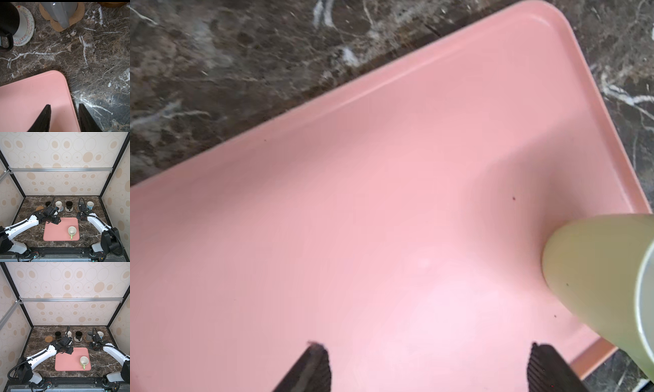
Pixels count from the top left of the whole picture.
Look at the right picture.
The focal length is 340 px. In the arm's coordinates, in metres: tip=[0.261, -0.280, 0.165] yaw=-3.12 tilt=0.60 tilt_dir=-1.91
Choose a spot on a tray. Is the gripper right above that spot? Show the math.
Tray: at (368, 185)
Where the gripper would land: (374, 271)
Offset right in the picture ≈ -0.005 m
Offset up in the picture ≈ 0.057 m
Picture right, in the arm's axes = (cos(yaw), sin(yaw)) = (cos(-3.12), sin(-3.12)) = (-1.000, -0.022)
Picture up, in the arm's axes = (-sin(yaw), cos(yaw)) = (0.022, -1.000)
Move = offset right · picture right + offset up · picture up = -0.005 · (-1.000, -0.022) + 0.057 · (0.022, -1.000) = (0.006, -0.057) m
Target = tip + move = (0.261, -0.280) + (0.006, -0.057) = (0.267, -0.337) m
Length of the move = √(0.006² + (-0.057)²) = 0.057 m
Lined up (within 0.02 m)? 0.057 ≥ 0.02, so no
